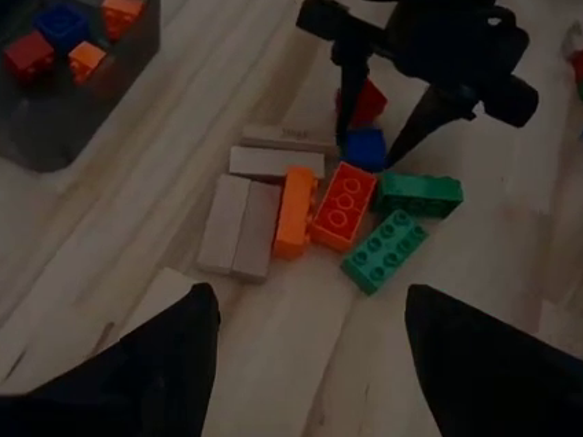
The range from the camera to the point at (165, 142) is 36.7 cm.
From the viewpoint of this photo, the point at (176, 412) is 7.2 cm away.
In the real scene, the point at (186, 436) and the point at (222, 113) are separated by 34.0 cm, point to point.
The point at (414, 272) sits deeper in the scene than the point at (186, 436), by 26.7 cm.
